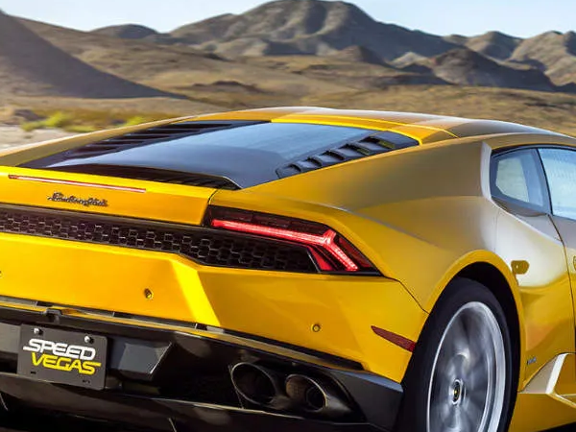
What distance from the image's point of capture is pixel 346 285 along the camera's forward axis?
4248 millimetres

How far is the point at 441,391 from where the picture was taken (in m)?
4.62

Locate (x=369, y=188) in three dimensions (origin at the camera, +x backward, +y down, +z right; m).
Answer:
(-4.52, -0.09, 0.26)

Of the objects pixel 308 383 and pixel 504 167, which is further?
pixel 504 167

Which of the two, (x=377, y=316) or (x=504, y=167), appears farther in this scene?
(x=504, y=167)

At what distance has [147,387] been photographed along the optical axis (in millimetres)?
4319

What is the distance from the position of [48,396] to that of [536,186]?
2028mm

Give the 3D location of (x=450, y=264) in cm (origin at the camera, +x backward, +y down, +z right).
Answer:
(-456, 16, 52)

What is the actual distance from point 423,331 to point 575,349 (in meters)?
1.12

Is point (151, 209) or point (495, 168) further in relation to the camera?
point (495, 168)

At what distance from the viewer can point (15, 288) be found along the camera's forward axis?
453 centimetres

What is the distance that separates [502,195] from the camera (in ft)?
16.7

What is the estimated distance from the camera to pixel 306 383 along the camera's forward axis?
4222mm

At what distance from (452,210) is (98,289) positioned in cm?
120

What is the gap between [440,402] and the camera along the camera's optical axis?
4.61 meters

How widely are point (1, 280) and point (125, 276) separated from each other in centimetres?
47

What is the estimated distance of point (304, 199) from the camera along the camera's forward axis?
4332 millimetres

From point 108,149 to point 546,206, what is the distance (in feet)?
5.41

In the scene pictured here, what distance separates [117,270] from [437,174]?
3.83 ft

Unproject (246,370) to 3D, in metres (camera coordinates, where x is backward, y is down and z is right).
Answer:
(-4.19, 0.45, -0.12)

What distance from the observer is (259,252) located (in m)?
4.27
